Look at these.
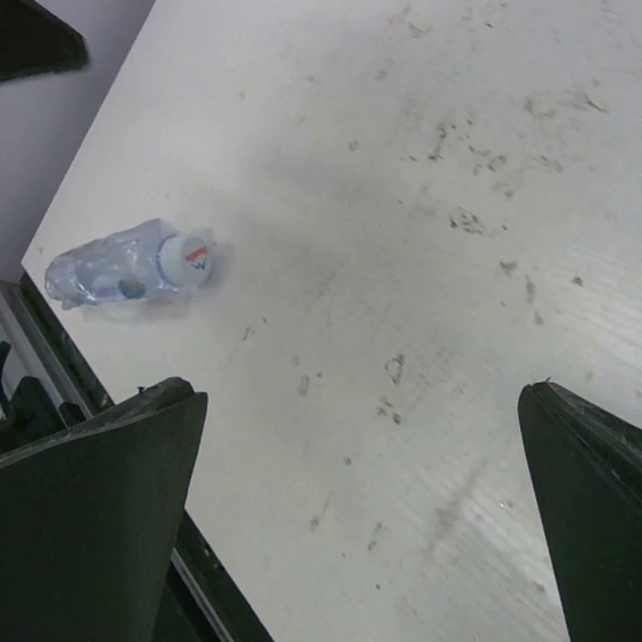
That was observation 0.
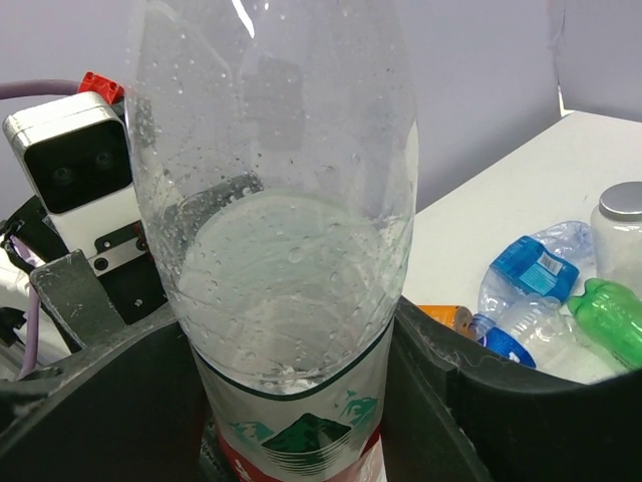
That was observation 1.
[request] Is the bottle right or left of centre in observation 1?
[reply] Right.
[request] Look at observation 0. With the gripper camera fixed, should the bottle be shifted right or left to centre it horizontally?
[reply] Right.
